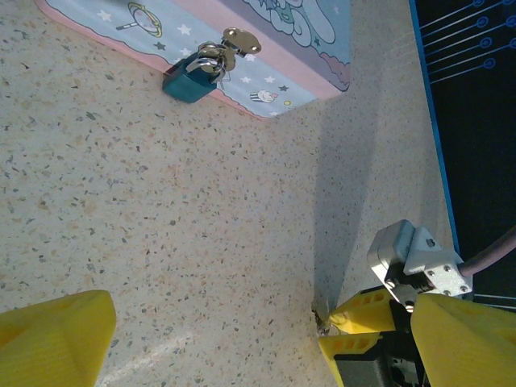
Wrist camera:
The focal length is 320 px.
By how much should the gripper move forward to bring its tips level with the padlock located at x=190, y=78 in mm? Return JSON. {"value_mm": 124}
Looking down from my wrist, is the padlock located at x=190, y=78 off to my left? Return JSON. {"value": true}
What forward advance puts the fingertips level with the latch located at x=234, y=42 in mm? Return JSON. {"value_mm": 112}
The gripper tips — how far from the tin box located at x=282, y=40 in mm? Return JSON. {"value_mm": 137}
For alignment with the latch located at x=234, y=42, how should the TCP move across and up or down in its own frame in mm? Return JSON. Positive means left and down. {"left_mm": 16, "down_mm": -69}
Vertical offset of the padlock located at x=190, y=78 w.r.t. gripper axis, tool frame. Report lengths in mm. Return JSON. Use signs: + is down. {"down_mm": -49}
